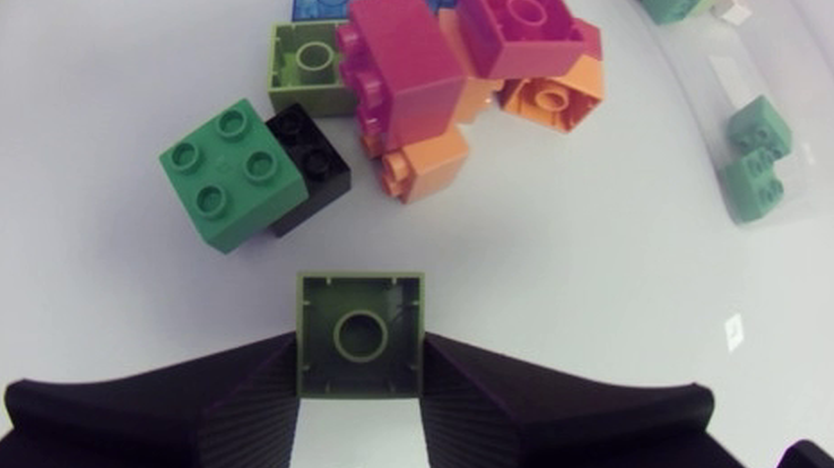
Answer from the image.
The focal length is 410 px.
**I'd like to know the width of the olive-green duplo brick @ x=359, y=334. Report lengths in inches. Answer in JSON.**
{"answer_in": 1.2}

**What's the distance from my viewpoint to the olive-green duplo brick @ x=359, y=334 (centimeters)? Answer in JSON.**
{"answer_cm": 9.6}

